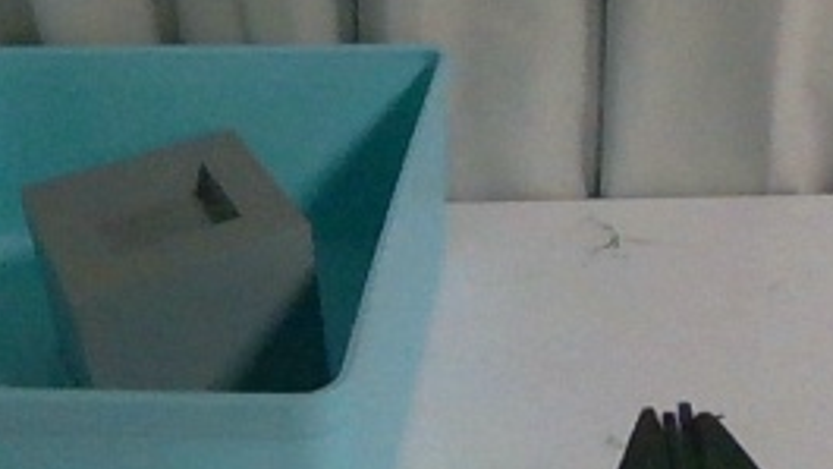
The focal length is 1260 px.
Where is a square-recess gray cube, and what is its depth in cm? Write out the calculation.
Location: (180, 253)
Opposite edges: (57, 316), (312, 248)
Apparent size = √((312 − 57)² + (316 − 248)²) = 264 px
Real size ≈ 9.4 cm
Depth = focal length × real size ÷ apparent size = 1260 × 9.4 ÷ 264 = 44.9 cm
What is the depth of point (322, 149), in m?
0.581
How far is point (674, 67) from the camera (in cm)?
59.6
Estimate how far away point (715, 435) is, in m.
0.092
